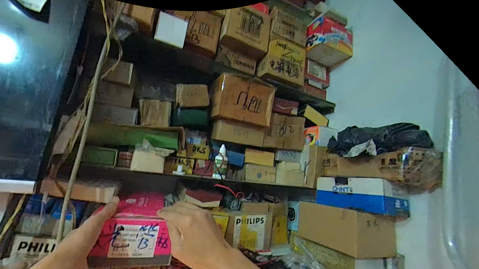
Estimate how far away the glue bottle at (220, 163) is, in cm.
55.6
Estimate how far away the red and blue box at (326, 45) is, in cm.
71.8
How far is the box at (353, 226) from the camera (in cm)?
53.3
